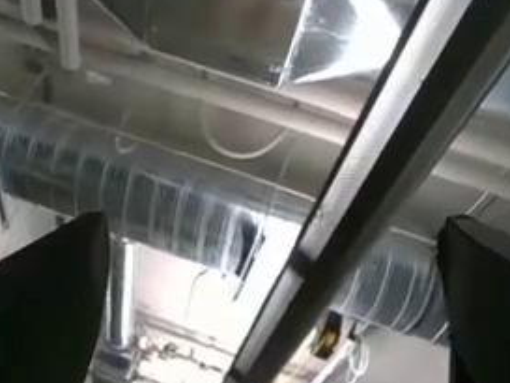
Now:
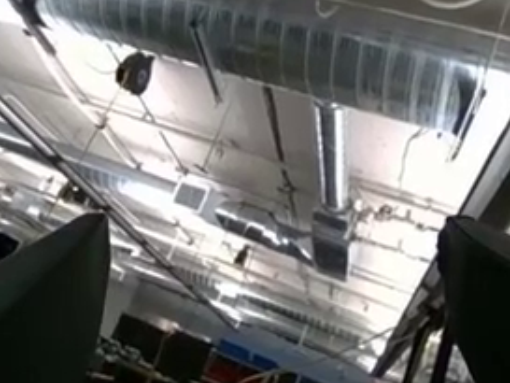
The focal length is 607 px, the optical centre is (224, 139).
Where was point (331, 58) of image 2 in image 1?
[126, 194]
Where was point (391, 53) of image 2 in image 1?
[183, 193]
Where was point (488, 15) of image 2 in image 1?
[270, 168]
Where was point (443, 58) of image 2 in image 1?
[230, 203]
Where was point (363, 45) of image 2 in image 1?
[157, 184]
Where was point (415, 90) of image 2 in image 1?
[203, 231]
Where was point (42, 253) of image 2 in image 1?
on the gripper
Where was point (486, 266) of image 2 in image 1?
on the gripper
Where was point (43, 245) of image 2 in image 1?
on the gripper
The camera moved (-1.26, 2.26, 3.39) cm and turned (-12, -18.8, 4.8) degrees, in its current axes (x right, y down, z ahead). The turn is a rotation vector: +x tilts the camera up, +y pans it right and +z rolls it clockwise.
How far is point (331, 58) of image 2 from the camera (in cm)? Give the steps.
In image 1: (126, 194)
Lens distortion: small
With the camera's turn undone = (126, 194) rotated by (12, 18.8, -4.8) degrees = (327, 65)
Disparity in y = 65 − 58 = 7 px, too small to triangulate
Estimated depth ≈ 262.7 cm
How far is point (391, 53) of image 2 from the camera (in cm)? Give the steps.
In image 1: (183, 193)
Lens distortion: small
With the camera's turn undone = (183, 193) rotated by (12, 18.8, -4.8) degrees = (386, 59)
Disparity in y = 59 − 53 = 6 px, too small to triangulate
Estimated depth ≈ 252.1 cm
